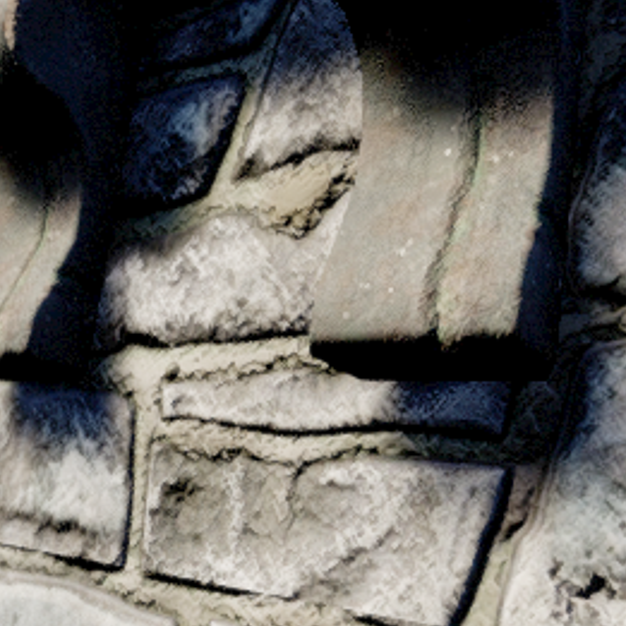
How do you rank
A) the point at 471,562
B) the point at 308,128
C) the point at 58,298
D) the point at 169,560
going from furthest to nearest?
1. the point at 58,298
2. the point at 308,128
3. the point at 169,560
4. the point at 471,562

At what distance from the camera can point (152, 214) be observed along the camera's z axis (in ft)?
5.49

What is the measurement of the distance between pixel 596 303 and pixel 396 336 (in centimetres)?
28

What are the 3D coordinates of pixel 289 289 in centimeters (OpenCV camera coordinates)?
(-4, -4, 140)

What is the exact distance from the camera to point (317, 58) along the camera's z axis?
1.53m

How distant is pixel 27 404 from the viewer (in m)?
1.73

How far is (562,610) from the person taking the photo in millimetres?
975

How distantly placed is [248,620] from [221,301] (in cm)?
60

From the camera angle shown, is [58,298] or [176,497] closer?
[176,497]

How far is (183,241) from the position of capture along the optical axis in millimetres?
1594

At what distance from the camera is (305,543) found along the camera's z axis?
4.00ft

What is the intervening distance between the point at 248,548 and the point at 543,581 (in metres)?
0.51

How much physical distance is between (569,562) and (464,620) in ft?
0.56

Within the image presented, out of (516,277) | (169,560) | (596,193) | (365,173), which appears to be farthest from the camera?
(169,560)

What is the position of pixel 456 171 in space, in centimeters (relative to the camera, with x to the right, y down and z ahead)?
(21, -20, 116)

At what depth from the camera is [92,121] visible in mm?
1712

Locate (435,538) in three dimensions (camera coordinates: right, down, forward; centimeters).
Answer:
(18, 34, 110)

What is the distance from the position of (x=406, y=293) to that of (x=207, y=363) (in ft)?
1.73

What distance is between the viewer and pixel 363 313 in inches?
43.1

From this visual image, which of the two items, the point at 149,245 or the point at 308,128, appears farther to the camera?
the point at 149,245

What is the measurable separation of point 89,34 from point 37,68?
0.18 meters

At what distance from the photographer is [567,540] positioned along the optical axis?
1.00m

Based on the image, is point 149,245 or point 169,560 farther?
point 149,245
